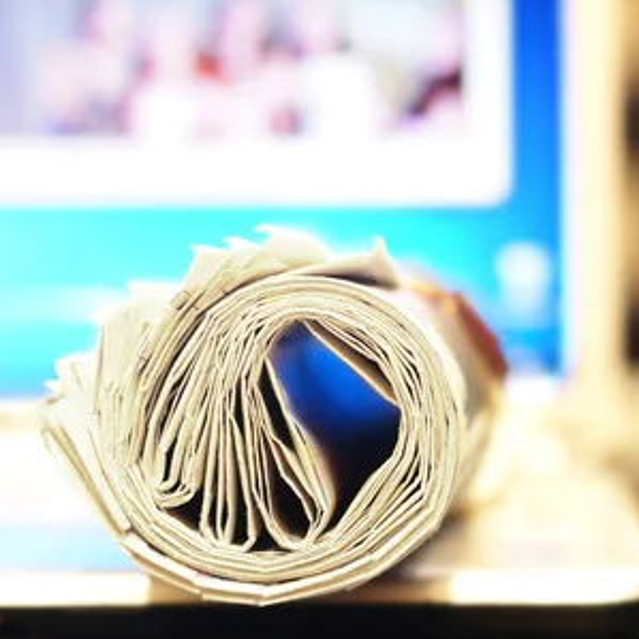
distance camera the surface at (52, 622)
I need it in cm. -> 34.4 centimeters.
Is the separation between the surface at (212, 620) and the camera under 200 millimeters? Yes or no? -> No.
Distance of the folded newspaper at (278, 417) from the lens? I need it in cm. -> 33.3 centimeters.
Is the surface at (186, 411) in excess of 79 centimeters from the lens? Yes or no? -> No.
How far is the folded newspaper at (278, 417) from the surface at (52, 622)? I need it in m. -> 0.053 meters.
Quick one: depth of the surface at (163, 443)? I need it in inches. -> 12.7 inches.
